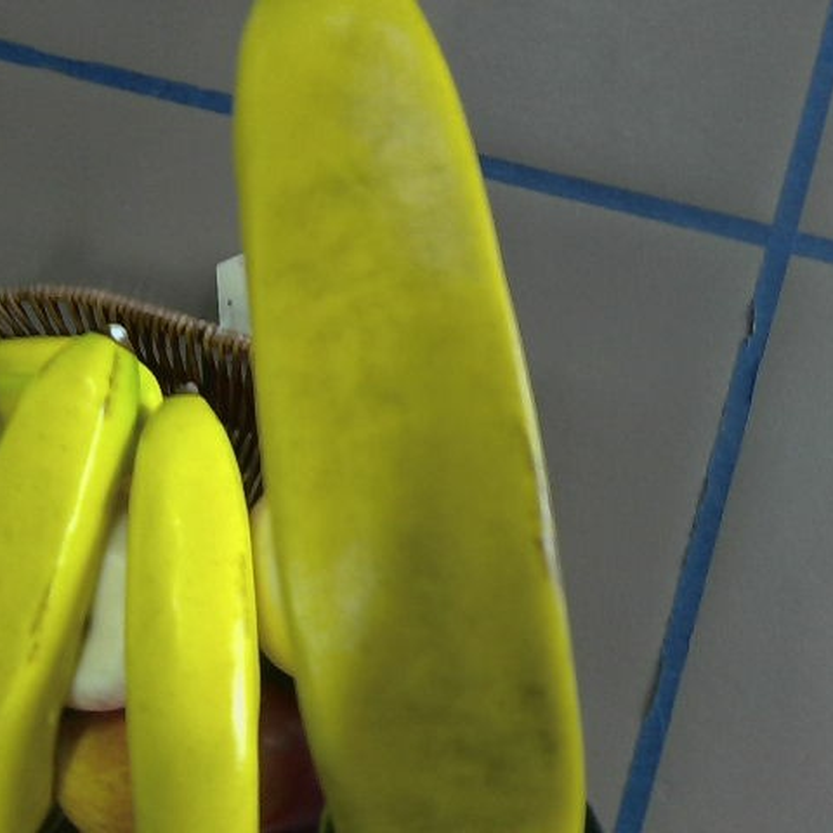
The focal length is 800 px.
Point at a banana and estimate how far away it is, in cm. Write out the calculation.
Location: (406, 481)
Edge pixels: (261, 439), (531, 398)
Size in pixels = √((531 − 261)² + (439 − 398)²) = 273 px
True size ≈ 3.7 cm
Depth = focal length × true size ÷ size in pixels = 800 × 3.7 ÷ 273 = 10.8 cm
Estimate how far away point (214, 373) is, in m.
0.33
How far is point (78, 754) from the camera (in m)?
0.28
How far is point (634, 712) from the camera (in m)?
0.32
